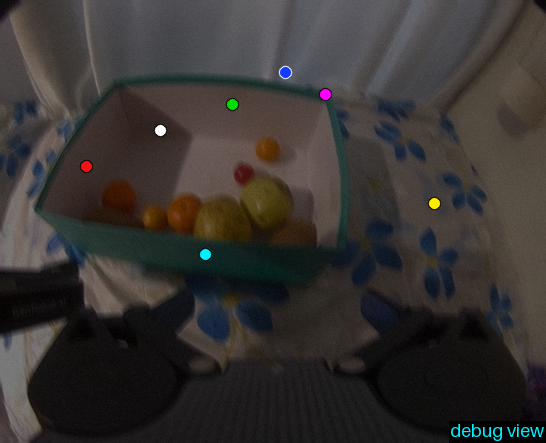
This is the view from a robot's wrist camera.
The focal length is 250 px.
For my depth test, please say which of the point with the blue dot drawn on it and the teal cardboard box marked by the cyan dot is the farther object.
The point with the blue dot drawn on it.
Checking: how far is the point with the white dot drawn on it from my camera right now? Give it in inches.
13.1 inches.
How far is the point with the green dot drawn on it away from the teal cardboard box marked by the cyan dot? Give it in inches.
8.1 inches.
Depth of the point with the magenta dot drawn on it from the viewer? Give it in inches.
10.6 inches.
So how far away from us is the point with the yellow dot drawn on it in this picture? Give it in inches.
14.2 inches.
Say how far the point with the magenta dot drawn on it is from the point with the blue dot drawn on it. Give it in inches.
6.7 inches.
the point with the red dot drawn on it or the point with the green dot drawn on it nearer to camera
The point with the red dot drawn on it.
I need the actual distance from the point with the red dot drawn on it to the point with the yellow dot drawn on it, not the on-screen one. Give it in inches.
19.9 inches.
